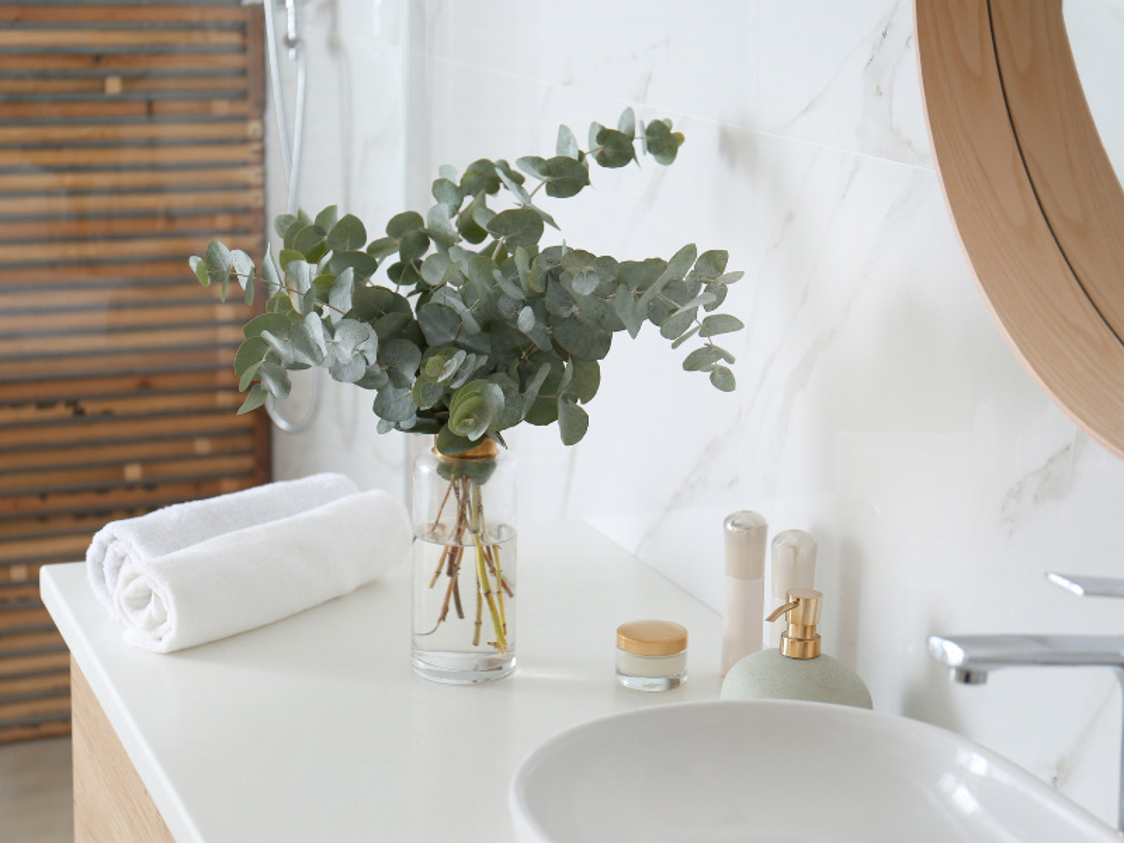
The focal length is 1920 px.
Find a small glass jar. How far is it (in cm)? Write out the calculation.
Pixel: (651, 655)
Endpoints: (617, 644), (686, 668)
Size in the image = √((686 − 617)² + (668 − 644)²) = 73 px
Actual size ≈ 5.9 cm
Depth = focal length × actual size / size in the image = 1920 × 5.9 / 73 = 155.2 cm
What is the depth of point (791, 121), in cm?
161.8
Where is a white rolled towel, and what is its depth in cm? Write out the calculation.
Pixel: (262, 573)
Endpoints: (121, 618), (408, 523)
Size in the image = √((408 − 121)² + (618 − 523)²) = 302 px
Actual size ≈ 26.6 cm
Depth = focal length × actual size / size in the image = 1920 × 26.6 / 302 = 169.1 cm
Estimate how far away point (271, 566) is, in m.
1.691
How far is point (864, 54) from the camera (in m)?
1.511
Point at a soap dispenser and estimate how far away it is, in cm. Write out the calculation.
Pixel: (797, 663)
Endpoints: (731, 668), (857, 675)
Size in the image = √((857 − 731)² + (675 − 668)²) = 126 px
Actual size ≈ 9.6 cm
Depth = focal length × actual size / size in the image = 1920 × 9.6 / 126 = 146.3 cm
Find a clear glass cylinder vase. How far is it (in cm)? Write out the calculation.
Pixel: (465, 564)
Endpoints: (462, 682), (468, 451)
Size in the image = √((468 − 462)² + (682 − 451)²) = 231 px
Actual size ≈ 19.1 cm
Depth = focal length × actual size / size in the image = 1920 × 19.1 / 231 = 158.8 cm
